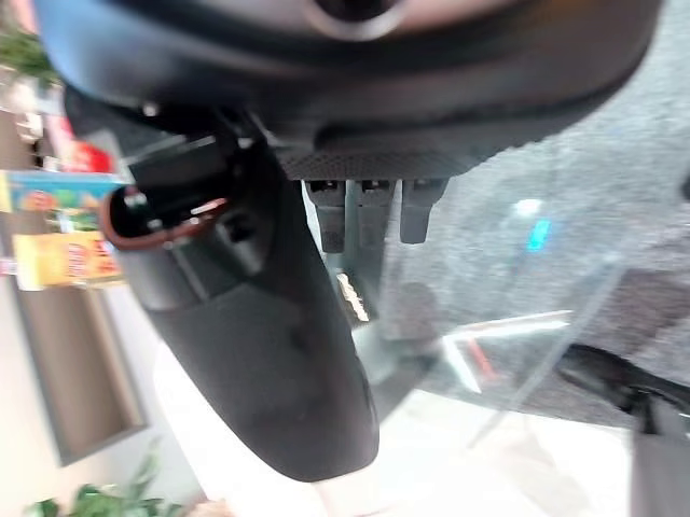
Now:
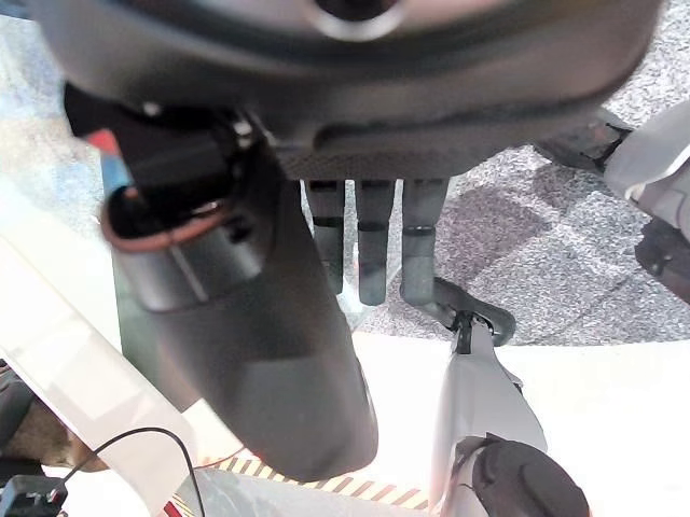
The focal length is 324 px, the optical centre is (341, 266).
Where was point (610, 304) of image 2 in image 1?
out of view
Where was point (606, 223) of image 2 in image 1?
out of view
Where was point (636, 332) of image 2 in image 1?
out of view
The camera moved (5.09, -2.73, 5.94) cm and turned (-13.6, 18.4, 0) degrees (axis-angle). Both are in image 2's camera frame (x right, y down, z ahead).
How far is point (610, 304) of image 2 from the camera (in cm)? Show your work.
Same point in image 1: out of view, so can't triangulate
Estimated depth ≈ 52.6 cm
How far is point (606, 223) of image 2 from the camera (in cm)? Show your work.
Same point in image 1: out of view, so can't triangulate
Estimated depth ≈ 50.3 cm
